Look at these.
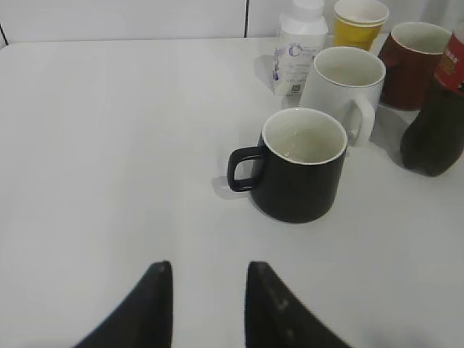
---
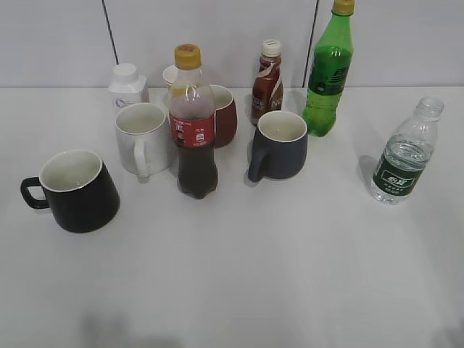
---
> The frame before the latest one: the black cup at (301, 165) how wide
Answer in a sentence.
Measured across, the black cup at (301, 165) comes to 10.2cm.
